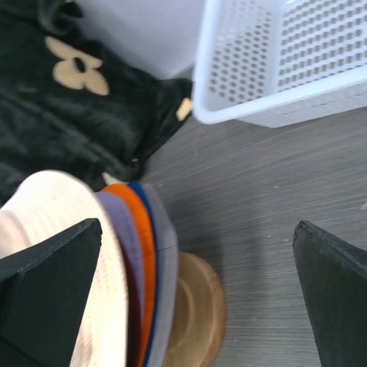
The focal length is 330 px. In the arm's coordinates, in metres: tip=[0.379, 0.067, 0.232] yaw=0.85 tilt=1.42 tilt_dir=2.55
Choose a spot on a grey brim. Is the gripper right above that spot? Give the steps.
Grey brim: at (168, 261)
Going straight down, the gripper lands at: (360, 293)
Gap right in the image: about -0.121 m
Gap up in the image: about 0.028 m
Image right, in the arm's axes = (cos(yaw), sin(yaw)) = (cos(0.85), sin(0.85)) = (0.660, 0.751)
Image up, in the arm's axes = (-sin(yaw), cos(yaw)) = (-0.751, 0.660)
Move = gap right * image right + gap up * image up = -0.121 * (0.660, 0.751) + 0.028 * (-0.751, 0.660) = (-0.101, -0.072) m
Target = tip + move = (0.379, 0.067) + (-0.101, -0.072) = (0.278, -0.005) m
Distance to move = sqrt((-0.101)^2 + (-0.072)^2) = 0.124 m
Lined up (within 0.02 m)? 0.124 >= 0.02, so no
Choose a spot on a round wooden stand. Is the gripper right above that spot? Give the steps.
Round wooden stand: at (202, 307)
Going straight down, the gripper lands at: (360, 293)
Gap right in the image: about -0.168 m
Gap up in the image: about 0.004 m
Image right, in the arm's axes = (cos(yaw), sin(yaw)) = (cos(0.85), sin(0.85)) = (0.660, 0.751)
Image up, in the arm's axes = (-sin(yaw), cos(yaw)) = (-0.751, 0.660)
Move = gap right * image right + gap up * image up = -0.168 * (0.660, 0.751) + 0.004 * (-0.751, 0.660) = (-0.114, -0.124) m
Target = tip + move = (0.379, 0.067) + (-0.114, -0.124) = (0.265, -0.057) m
Distance to move = sqrt((-0.114)^2 + (-0.124)^2) = 0.168 m
Lined up (within 0.02 m)? 0.168 >= 0.02, so no
